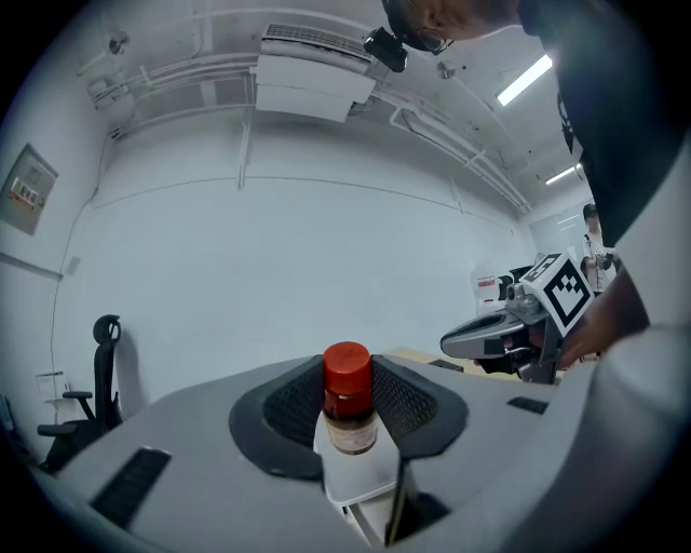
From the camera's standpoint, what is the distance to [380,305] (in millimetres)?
1148

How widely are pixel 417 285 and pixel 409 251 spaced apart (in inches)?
12.17

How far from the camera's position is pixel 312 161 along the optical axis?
122.6cm

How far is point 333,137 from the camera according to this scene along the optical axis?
138.5cm

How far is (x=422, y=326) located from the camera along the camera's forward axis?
1.245 metres

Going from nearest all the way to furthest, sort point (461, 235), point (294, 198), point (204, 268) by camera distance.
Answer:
point (204, 268) < point (294, 198) < point (461, 235)

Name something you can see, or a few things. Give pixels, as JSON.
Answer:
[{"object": "bottle", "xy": [350, 405]}]

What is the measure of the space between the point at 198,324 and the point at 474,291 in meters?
2.561

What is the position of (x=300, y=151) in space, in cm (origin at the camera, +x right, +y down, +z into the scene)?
(-41.1, -109.8, 121.0)

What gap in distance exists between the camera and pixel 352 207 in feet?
4.113

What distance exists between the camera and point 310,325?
0.949m

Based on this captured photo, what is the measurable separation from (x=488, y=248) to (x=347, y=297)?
8.060ft

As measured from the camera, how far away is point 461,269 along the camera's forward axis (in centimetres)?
162.4

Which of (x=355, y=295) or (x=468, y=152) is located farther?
(x=468, y=152)

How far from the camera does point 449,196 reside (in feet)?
6.221

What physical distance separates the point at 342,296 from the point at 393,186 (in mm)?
1240

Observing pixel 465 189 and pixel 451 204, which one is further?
pixel 465 189

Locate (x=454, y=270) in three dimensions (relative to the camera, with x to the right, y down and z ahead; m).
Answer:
(1.142, -0.053, 1.561)
